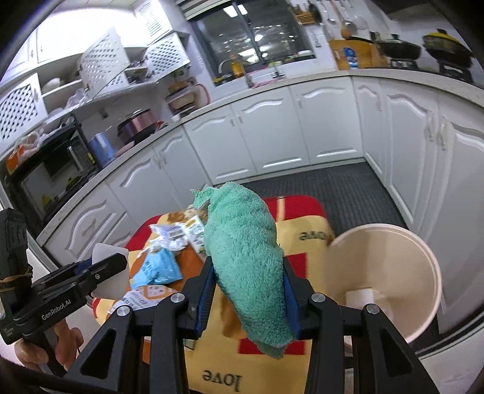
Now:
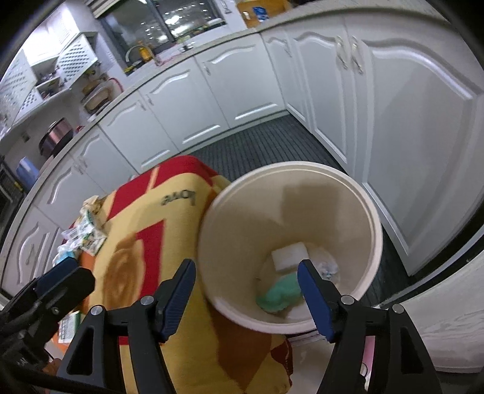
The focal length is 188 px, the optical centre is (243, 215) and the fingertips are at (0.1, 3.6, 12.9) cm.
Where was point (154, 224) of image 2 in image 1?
[296, 254]
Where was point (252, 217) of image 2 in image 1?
[345, 261]
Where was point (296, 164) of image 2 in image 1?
[392, 227]
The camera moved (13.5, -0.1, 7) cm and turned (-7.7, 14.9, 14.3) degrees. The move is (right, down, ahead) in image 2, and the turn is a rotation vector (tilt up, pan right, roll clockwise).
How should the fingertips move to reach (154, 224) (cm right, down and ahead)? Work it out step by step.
In image 1: (296, 254)
Lens distortion: too large to triangulate
Estimated depth ≈ 23.6 cm
Right of the camera ≈ -12.3 cm
Down from the camera ≈ 1.3 cm
From the fingertips = (right, down, depth) - fingertips = (-12.3, 1.3, 23.6) - (0.1, 3.6, 12.9) = (-12.4, -2.3, 10.7) cm
If I closed now, would that point be between the fingertips? no
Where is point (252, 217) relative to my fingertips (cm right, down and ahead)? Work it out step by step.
In image 1: (345, 261)
Lens distortion: too large to triangulate
Estimated depth ≈ 36.9 cm
Right of the camera ≈ 1.6 cm
Down from the camera ≈ 0.4 cm
From the fingertips = (right, down, depth) - fingertips = (1.6, 0.4, 36.9) - (0.1, 3.6, 12.9) = (1.5, -3.2, 24.0) cm
If I closed now, would that point be between the fingertips? no
